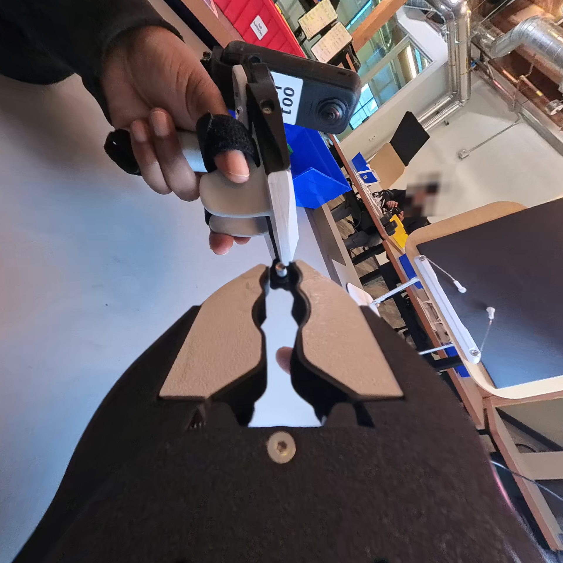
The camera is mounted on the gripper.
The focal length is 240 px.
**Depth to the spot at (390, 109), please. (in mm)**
around 4424 millimetres

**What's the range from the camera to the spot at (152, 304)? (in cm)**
around 18.5 centimetres

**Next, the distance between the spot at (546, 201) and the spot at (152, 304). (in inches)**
around 204.8 inches

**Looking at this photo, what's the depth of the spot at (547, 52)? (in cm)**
around 243.8 centimetres

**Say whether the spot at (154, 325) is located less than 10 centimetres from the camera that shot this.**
no

